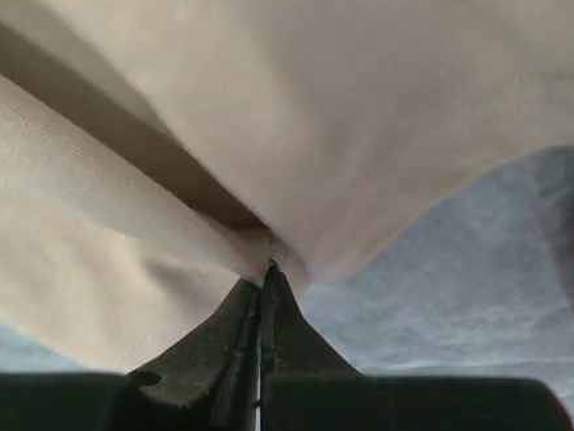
Align with the tan cloth at column 101, row 91: left or right?
left

What is the forward (approach-axis) distance from the jaw tips to the tan cloth at column 101, row 91? Give it in cm.
1.6

